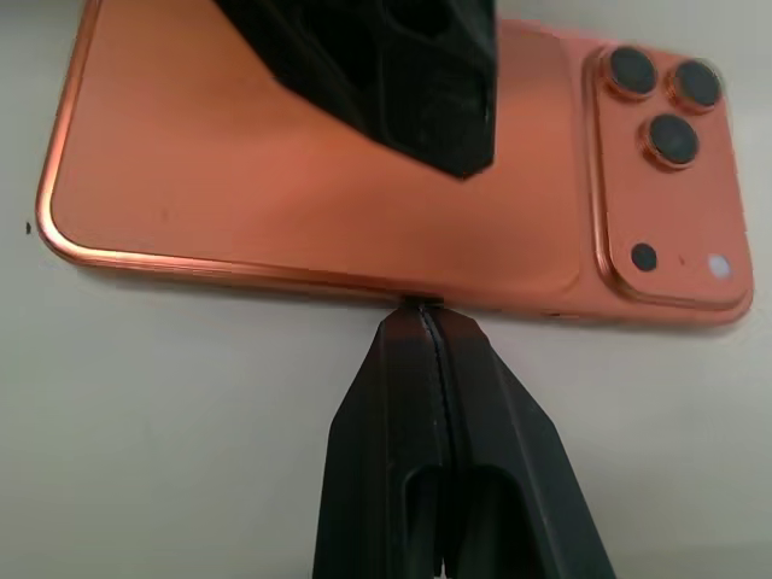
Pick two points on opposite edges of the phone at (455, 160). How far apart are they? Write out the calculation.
Physical size ≈ 15.4 cm
Opposite edges: (57, 120), (739, 190)
Size in the image = √((739 - 57)² + (190 - 120)²) = 686 px
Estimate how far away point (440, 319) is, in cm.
7.9
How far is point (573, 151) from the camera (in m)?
0.112
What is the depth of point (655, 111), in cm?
11.8
